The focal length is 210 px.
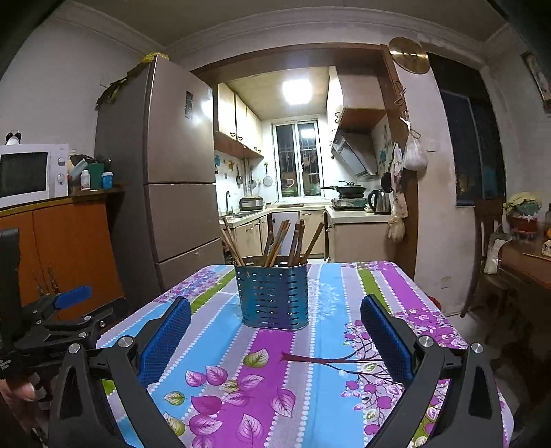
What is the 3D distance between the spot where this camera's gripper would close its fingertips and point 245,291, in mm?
303

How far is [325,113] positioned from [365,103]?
1980mm

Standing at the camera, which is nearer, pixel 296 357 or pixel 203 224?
pixel 296 357

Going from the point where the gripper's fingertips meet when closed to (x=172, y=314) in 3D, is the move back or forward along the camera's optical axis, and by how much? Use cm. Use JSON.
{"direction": "back", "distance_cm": 3.6}

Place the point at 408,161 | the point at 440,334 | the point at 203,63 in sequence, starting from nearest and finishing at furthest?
the point at 440,334 < the point at 408,161 < the point at 203,63

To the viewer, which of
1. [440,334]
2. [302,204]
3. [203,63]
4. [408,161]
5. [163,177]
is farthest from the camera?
[302,204]

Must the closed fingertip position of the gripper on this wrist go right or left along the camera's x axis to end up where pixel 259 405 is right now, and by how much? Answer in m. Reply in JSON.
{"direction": "left", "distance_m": 0.021}

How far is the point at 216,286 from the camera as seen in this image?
0.661 metres

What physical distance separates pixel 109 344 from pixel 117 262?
2.657 ft

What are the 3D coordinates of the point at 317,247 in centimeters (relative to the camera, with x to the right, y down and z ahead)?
(63.6, 19.4, 307.8)

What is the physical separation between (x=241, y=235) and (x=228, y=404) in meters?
1.694

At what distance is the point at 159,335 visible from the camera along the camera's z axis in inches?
3.08

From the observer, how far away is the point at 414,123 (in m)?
1.041

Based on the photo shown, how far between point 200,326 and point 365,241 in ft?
4.662

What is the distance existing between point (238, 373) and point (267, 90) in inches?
109.07

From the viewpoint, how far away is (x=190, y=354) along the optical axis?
1.085 feet

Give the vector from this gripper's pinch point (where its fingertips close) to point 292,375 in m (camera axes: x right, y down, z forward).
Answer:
(0.027, 0.181, 0.145)

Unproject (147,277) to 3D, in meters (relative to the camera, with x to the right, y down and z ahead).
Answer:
(-0.604, 0.202, 0.869)

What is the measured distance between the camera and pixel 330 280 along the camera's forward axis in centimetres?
63.6

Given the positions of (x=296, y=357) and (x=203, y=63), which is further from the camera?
(x=203, y=63)

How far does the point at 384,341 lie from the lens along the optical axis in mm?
82

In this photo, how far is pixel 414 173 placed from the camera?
3.681 ft

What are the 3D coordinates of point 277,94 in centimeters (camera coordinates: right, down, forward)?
(4.4, -182.4, 233.5)

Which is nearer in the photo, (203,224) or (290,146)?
(203,224)

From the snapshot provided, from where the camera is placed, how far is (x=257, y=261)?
463 mm

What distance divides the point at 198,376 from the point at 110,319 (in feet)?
0.725

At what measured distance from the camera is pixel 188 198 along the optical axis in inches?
40.39
